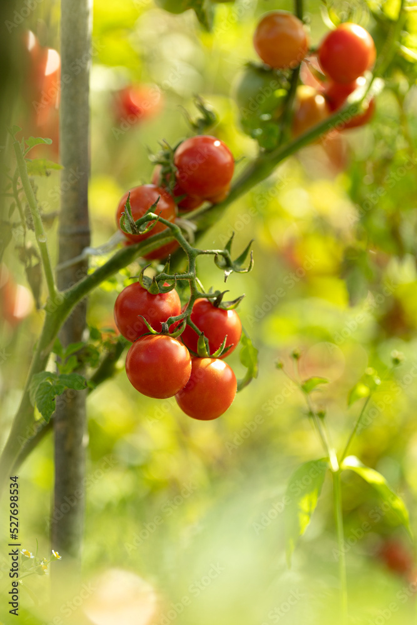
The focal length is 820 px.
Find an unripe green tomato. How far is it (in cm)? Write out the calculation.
Location: (257, 93)
Opposite edges: (251, 65), (262, 115)
Span in pixels = sqrt((262 - 251)^2 + (115 - 65)^2) = 51 px
Physical span ≈ 3.0 cm
Distance = focal length * physical span / span in pixels = 820 * 3.0 / 51 = 48.2 cm
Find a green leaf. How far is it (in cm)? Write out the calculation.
Location: (302, 500)
Opposite edges: (289, 566), (315, 460)
Span in pixels = sqrt((315 - 289)^2 + (566 - 460)^2) = 109 px
Physical span ≈ 5.1 cm
Distance = focal length * physical span / span in pixels = 820 * 5.1 / 109 = 38.4 cm
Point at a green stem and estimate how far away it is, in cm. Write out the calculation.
Location: (35, 219)
Opposite edges: (15, 140), (54, 297)
Span in pixels = sqrt((54 - 15)^2 + (297 - 140)^2) = 162 px
Physical span ≈ 6.5 cm
Distance = focal length * physical span / span in pixels = 820 * 6.5 / 162 = 32.9 cm
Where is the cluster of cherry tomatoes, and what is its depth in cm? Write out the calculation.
Location: (137, 302)
Opposite edges: (179, 405), (182, 142)
Span in pixels = sqrt((182 - 179)^2 + (405 - 142)^2) = 263 px
Physical span ≈ 11.3 cm
Distance = focal length * physical span / span in pixels = 820 * 11.3 / 263 = 35.2 cm
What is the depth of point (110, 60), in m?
0.621
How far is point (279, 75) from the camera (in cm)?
47.7
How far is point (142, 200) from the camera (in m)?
0.374
